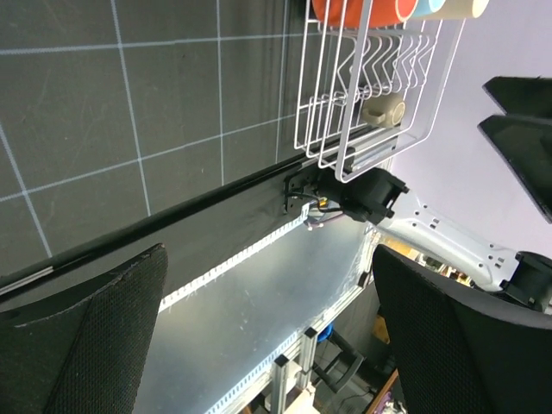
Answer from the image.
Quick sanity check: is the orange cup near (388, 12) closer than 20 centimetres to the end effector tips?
No
